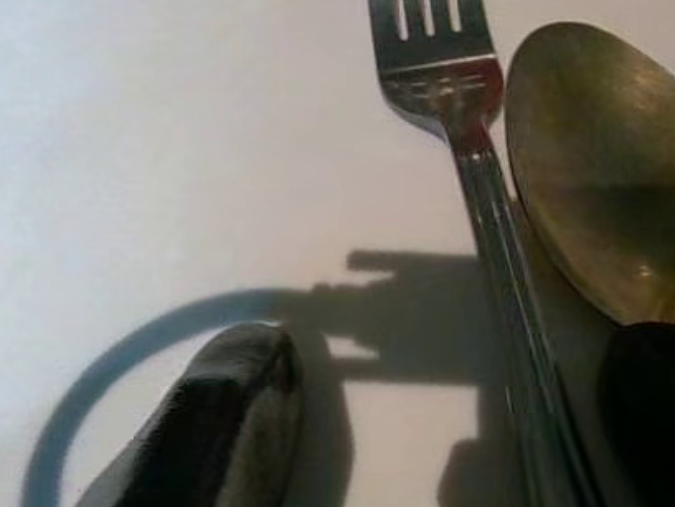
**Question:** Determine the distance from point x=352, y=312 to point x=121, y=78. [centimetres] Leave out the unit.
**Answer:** 7.2

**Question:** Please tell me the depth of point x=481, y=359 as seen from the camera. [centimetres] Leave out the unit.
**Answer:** 10.0

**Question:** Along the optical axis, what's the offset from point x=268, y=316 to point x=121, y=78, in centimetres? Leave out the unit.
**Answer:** 3.4

